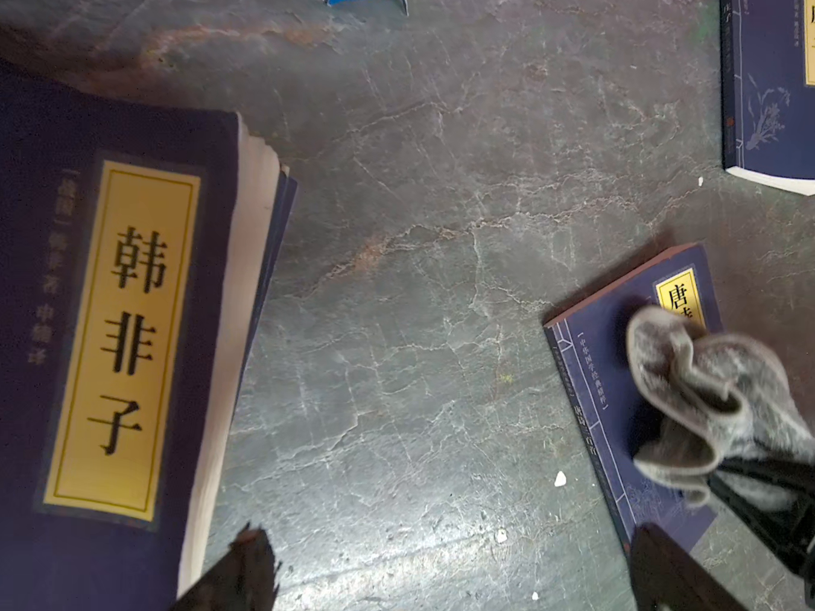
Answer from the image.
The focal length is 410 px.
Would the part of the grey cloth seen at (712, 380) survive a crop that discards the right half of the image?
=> No.
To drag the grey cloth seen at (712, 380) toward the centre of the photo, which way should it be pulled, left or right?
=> Left.
